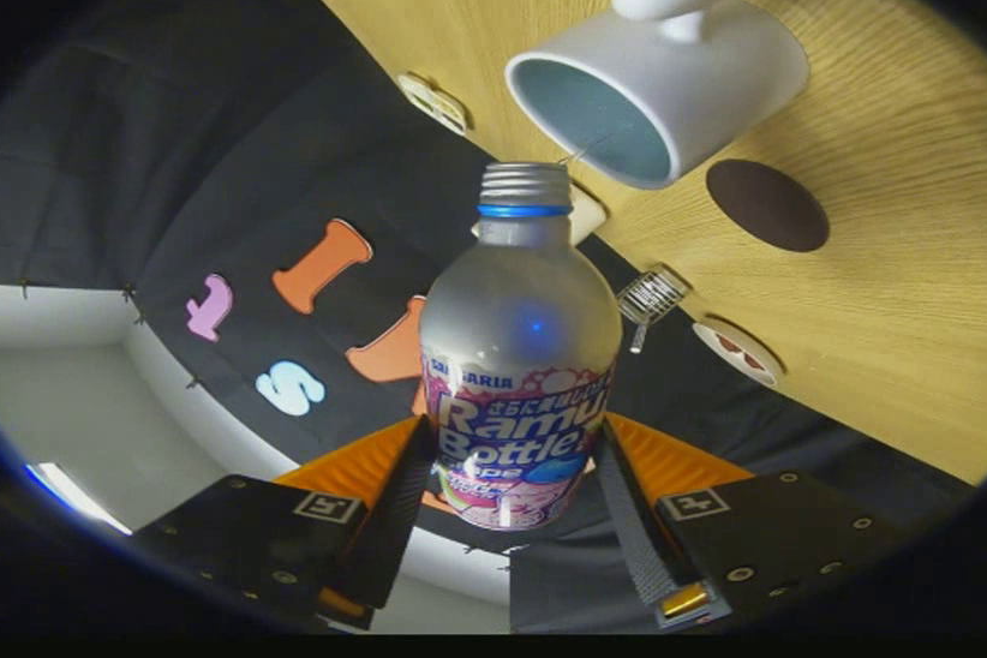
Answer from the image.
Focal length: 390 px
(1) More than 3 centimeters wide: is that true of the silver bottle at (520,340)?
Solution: Yes.
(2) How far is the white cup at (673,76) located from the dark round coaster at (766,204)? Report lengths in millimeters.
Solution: Around 198 millimeters, point to point.
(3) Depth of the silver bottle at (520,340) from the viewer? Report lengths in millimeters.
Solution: The depth is 100 millimeters.
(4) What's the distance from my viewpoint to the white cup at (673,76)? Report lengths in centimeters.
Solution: 8.5 centimeters from the camera.
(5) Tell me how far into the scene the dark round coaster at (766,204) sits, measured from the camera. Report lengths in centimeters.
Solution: About 22.5 centimeters.
